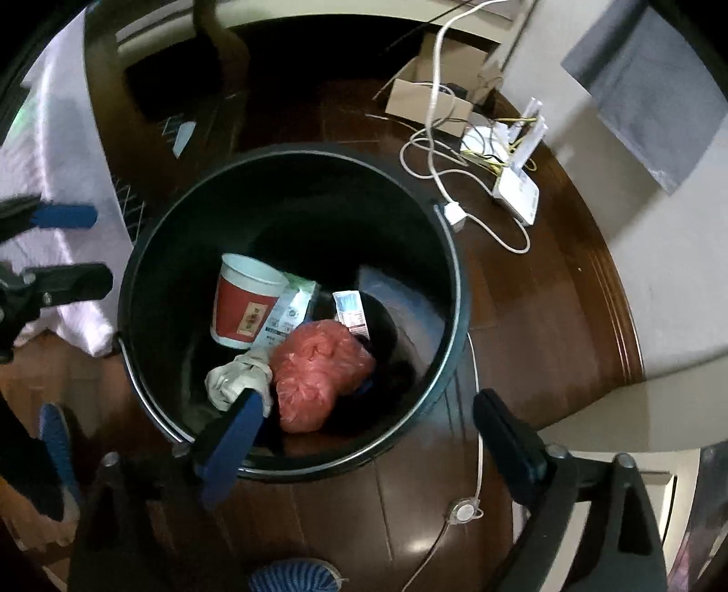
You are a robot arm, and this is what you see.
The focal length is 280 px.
Calculate the distance from the surface at <340, 539> to the surface at <220, 209>. I need it in metres. Format: JSON Answer: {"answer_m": 0.440}
Straight-line distance, the surface at <331, 507> to the surface at <139, 367>? I need it in metres. Format: JSON Answer: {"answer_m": 0.321}
What's the depth to the surface at <188, 378>? I need it in metres. Format: JSON Answer: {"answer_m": 0.197}
The surface at <364, 458> and the surface at <188, 378>: distance? I need it in metres. Format: JSON Answer: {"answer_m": 0.165}
Pick the farther one: the surface at <459, 468> or the surface at <340, 539>. Format: JSON Answer: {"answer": "surface at <459, 468>"}
the depth at the surface at <364, 458>? I need it in metres. Format: JSON Answer: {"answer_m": 0.129}
quick check: the surface at <331, 507> or the surface at <139, 367> closer to cam? Format: JSON Answer: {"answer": "surface at <139, 367>"}
